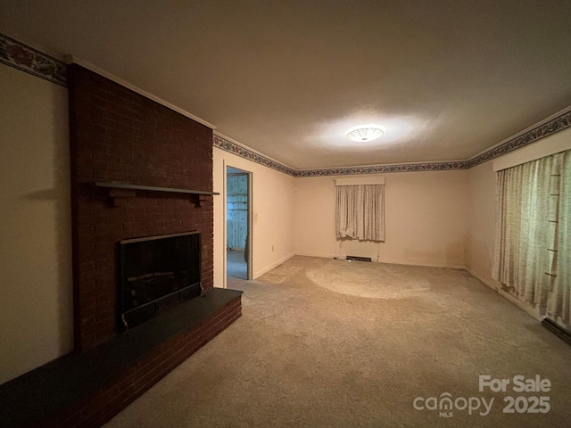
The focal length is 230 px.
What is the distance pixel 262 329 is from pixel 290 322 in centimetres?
34

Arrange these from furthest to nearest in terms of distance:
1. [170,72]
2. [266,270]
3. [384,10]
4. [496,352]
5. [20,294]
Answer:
[266,270] → [496,352] → [170,72] → [20,294] → [384,10]

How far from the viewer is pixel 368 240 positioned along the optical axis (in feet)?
18.1

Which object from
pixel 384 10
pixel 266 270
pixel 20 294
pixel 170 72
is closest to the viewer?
pixel 384 10

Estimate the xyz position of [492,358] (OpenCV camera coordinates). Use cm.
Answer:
(178, 124, 198)

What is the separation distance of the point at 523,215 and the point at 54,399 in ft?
15.2

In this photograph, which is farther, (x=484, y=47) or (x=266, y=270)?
(x=266, y=270)

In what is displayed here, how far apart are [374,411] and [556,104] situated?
10.3 ft

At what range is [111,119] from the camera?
5.90 feet

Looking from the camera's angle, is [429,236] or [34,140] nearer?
[34,140]

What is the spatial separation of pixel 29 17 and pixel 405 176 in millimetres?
5651

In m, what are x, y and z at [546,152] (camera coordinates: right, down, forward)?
(2.81, -0.66, 2.48)

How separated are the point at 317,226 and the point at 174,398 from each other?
4726 mm

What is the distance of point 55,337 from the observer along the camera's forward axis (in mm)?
1549

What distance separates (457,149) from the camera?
389 centimetres

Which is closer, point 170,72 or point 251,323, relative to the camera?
point 170,72

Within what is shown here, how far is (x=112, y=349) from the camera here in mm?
1652

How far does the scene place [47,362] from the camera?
151cm

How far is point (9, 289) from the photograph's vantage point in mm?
1353

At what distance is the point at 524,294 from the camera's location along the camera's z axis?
9.30ft

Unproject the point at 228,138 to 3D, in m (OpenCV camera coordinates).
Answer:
(-0.81, -1.08, 3.29)

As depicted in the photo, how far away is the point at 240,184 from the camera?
6.83 meters

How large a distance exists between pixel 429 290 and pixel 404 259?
171 cm
